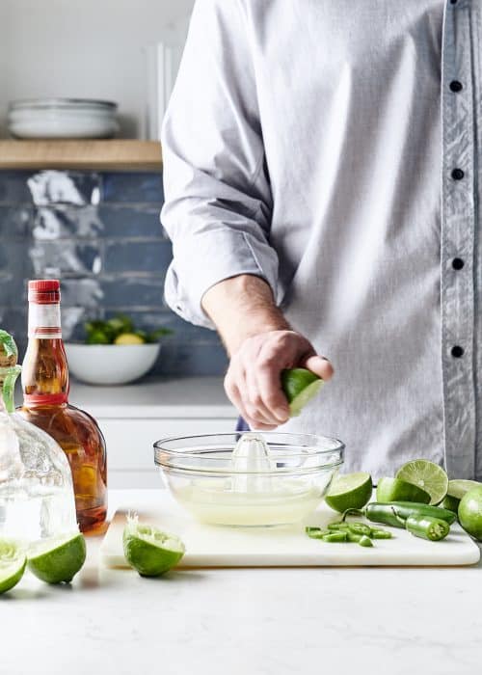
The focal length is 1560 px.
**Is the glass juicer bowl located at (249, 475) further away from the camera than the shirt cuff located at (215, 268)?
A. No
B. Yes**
A

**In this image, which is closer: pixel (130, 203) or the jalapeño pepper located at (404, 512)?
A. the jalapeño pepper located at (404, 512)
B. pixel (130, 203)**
A

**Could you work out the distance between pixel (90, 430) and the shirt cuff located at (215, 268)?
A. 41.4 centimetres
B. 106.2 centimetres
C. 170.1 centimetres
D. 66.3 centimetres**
A

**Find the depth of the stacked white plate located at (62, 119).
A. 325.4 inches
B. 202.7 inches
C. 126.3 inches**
C

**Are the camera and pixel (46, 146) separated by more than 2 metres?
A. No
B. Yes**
B

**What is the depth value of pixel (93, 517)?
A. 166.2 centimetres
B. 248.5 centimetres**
A

